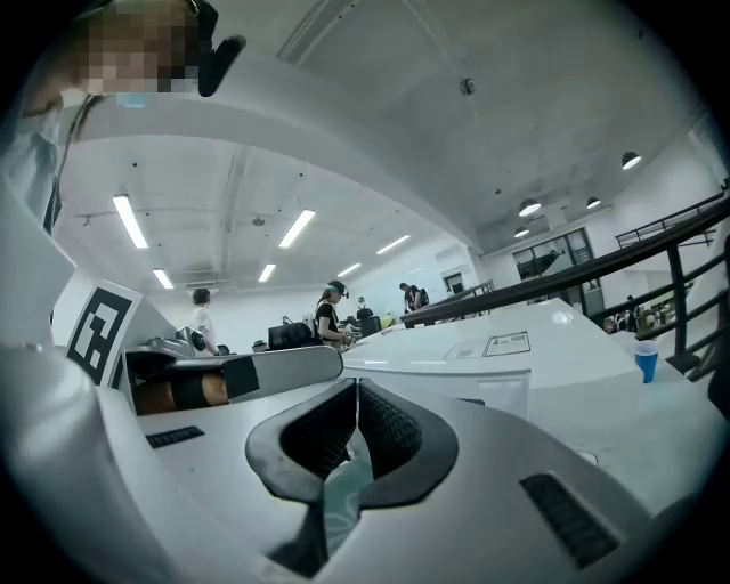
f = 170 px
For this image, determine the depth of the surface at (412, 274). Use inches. Roughly 190.8 in from the viewpoint.
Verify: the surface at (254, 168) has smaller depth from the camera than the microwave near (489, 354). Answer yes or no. No.
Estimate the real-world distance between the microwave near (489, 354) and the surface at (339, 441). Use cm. The distance is about 16.2 cm.
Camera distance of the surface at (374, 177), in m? Close to 1.307 m.
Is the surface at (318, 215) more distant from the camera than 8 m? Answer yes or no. No.
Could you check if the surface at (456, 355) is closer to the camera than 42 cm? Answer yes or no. Yes.
